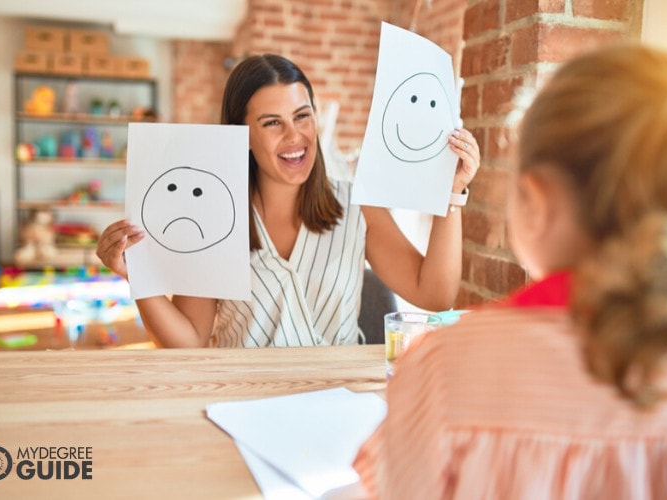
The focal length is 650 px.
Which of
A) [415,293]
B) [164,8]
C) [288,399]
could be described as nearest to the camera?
[288,399]

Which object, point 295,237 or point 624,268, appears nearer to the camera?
point 624,268

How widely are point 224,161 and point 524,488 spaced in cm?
83

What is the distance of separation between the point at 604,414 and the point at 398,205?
76cm

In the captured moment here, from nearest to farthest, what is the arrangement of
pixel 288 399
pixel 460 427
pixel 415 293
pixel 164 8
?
1. pixel 460 427
2. pixel 288 399
3. pixel 415 293
4. pixel 164 8

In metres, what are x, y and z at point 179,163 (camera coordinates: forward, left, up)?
(1.13, 0.27, 0.15)

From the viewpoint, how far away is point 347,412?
33.9 inches

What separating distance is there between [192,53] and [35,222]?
2.20m

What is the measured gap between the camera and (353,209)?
1614 millimetres

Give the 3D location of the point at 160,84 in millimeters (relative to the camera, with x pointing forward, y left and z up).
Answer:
(6473, 1729, 1654)

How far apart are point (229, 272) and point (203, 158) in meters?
0.21

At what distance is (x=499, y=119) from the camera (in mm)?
1342

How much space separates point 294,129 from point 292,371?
633mm

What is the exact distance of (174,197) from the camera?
1.13 meters

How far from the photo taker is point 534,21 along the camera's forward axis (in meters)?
1.22

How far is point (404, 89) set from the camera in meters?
1.13

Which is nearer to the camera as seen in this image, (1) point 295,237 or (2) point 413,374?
(2) point 413,374

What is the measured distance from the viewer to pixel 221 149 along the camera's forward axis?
1137 millimetres

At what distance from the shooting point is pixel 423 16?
4.16m

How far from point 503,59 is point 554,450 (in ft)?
3.42

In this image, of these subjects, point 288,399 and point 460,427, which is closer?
point 460,427

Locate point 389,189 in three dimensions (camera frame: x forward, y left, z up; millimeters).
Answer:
(1174, -102, 110)

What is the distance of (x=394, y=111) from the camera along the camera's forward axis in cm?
113
